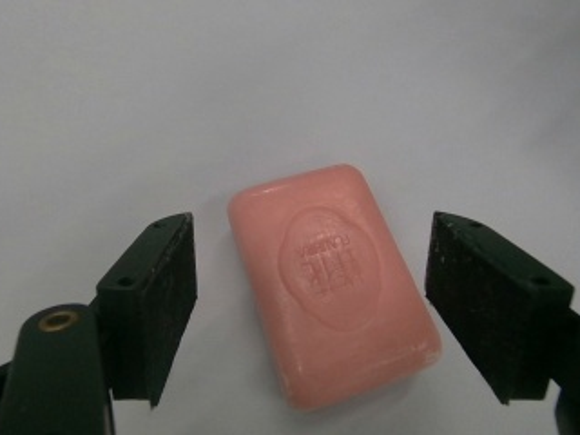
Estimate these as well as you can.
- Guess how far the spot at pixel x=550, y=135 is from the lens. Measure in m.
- 0.195 meters.
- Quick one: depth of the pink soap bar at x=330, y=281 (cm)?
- 13.1 centimeters.
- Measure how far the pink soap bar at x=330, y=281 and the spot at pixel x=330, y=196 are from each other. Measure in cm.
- 3.2 centimeters.
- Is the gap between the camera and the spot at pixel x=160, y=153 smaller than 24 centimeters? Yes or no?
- Yes.
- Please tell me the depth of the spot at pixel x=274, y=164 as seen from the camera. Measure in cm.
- 17.9 centimeters.
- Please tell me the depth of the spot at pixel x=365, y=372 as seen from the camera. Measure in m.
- 0.121 meters.
